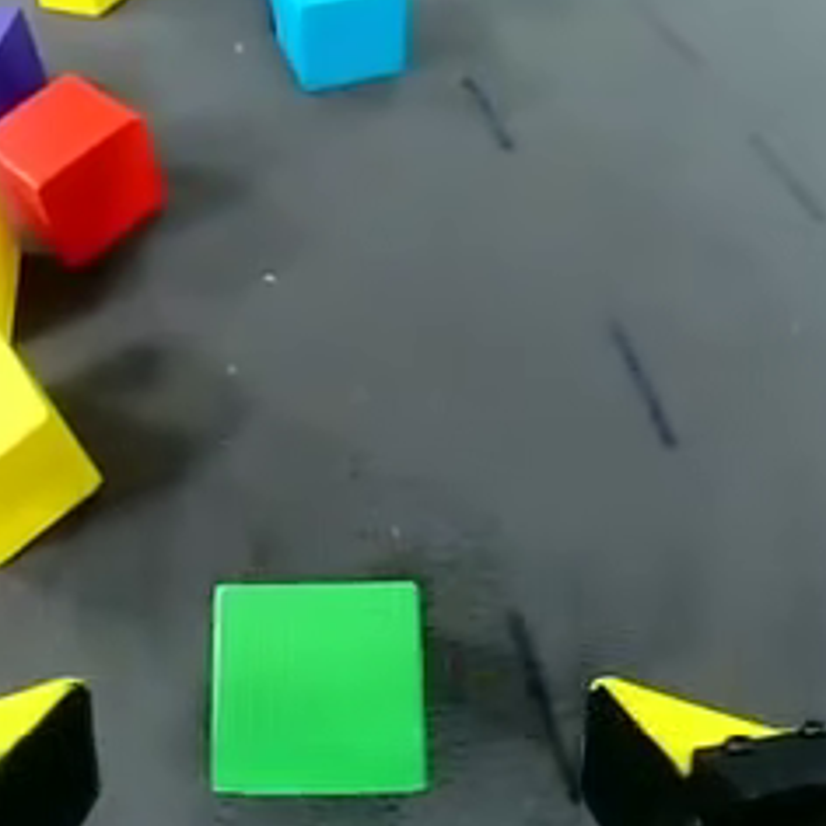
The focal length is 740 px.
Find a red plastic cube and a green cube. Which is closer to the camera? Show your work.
Red plastic cube: pixel (68, 159), depth ≈ 14.2 cm
Green cube: pixel (316, 663), depth ≈ 9.7 cm
Compare the depths: 9.7 < 14.2
Closer: green cube
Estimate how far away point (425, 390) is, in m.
0.15
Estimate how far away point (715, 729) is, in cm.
8.3
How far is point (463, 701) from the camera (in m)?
0.12
